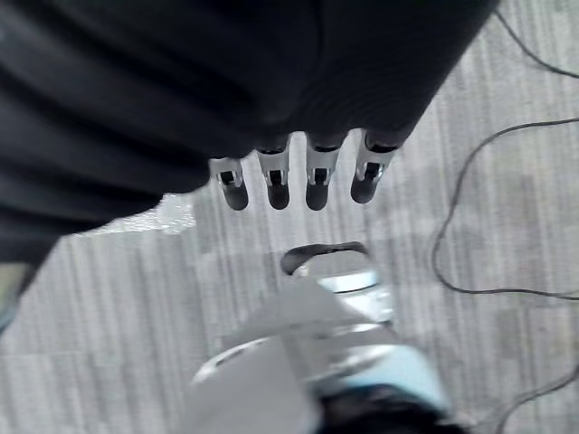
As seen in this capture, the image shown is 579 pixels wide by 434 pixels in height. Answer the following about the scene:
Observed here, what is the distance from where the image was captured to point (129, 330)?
29.30 inches

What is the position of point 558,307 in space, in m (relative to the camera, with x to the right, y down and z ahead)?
(0.635, 0.173, 0.636)

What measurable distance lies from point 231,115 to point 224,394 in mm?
190

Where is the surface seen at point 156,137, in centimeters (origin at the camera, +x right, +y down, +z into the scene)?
(-2.9, -2.3, 6.9)

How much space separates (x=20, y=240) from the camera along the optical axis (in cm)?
10.0

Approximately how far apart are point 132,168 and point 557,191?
0.818 meters

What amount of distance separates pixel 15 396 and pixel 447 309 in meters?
1.197

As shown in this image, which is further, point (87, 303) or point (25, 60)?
point (87, 303)

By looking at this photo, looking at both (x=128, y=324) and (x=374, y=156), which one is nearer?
(x=374, y=156)

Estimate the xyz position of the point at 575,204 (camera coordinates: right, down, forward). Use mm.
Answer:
(632, -55, 595)

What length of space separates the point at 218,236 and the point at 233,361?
467mm

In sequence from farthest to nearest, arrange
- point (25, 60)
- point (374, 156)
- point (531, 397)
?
point (531, 397) > point (374, 156) > point (25, 60)

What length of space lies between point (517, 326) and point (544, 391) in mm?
187

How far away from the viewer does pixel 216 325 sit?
27.93 inches

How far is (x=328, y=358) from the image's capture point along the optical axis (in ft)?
0.629

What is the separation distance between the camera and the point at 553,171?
589 millimetres

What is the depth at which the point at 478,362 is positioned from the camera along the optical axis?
0.673 meters

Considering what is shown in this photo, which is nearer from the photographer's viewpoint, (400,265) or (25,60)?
(25,60)

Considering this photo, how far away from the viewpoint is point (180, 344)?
2.412ft

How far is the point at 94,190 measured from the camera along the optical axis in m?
0.081

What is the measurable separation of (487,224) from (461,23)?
695mm

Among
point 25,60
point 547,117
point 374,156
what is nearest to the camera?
point 25,60

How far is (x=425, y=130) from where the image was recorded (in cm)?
59.3
